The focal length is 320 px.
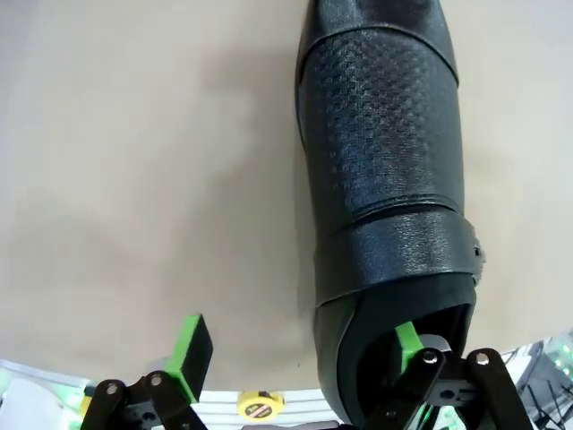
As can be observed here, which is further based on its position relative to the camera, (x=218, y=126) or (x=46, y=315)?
(x=46, y=315)

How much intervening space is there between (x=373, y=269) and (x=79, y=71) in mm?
173

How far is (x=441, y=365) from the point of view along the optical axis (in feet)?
0.29

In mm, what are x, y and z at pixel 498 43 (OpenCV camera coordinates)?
(138, -116, 159)

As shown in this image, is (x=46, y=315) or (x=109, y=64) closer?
(x=109, y=64)

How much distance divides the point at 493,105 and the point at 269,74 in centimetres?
14.6

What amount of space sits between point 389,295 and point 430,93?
81mm

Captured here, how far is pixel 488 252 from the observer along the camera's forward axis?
0.716 ft

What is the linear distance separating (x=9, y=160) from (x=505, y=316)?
0.41m

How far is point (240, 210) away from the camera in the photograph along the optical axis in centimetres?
17.9

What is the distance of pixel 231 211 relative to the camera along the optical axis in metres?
0.18

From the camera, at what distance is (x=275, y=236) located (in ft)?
0.62

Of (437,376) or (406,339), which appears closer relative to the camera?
(437,376)

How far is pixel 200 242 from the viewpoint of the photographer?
7.19 inches

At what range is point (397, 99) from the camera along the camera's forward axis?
0.11 metres

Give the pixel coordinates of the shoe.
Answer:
[385, 179]

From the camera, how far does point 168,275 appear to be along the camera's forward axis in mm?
187

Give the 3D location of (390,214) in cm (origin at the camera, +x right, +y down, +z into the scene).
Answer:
(3.5, -0.2, 10.8)
